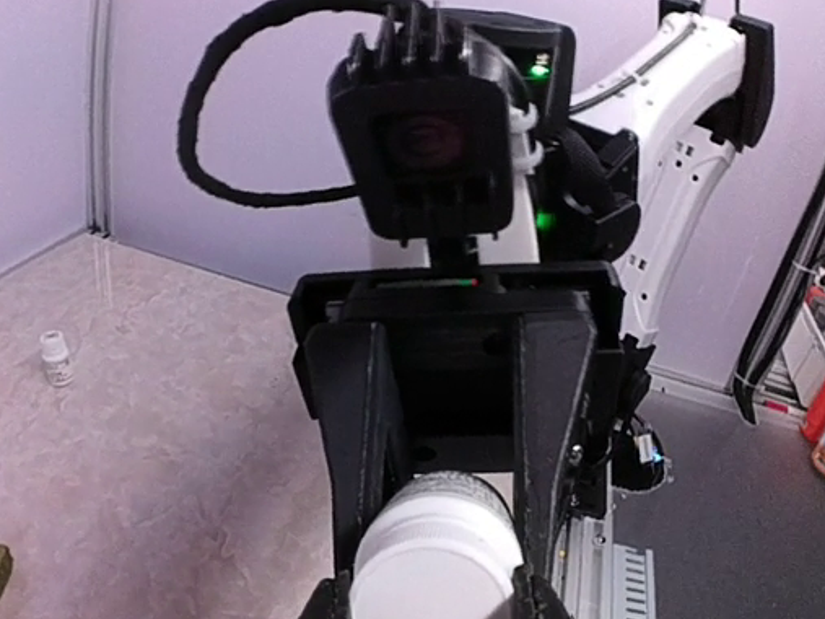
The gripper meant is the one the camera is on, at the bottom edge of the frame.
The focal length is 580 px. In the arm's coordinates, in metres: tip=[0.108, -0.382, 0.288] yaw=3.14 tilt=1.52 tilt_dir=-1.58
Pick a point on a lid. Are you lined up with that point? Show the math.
Lid: at (432, 600)
Where the gripper would land if it went straight down: (432, 601)
Error right in the image ≈ -0.003 m
Error up in the image ≈ -0.007 m
Image right, in the arm's axes = (cos(yaw), sin(yaw)) = (cos(3.14), sin(3.14)) = (-1.000, 0.002)
Image up, in the arm's axes = (-sin(yaw), cos(yaw)) = (-0.002, -1.000)
Move = error right × image right + error up × image up = -0.003 × (-1.000, 0.002) + (-0.007) × (-0.002, -1.000) = (0.003, 0.007) m
New position = tip + move = (0.108, -0.382) + (0.003, 0.007) = (0.111, -0.375) m
Distance to move = √(0.003² + 0.007²) = 0.008 m
Lined up (within 0.02 m)? 0.008 < 0.02, so yes
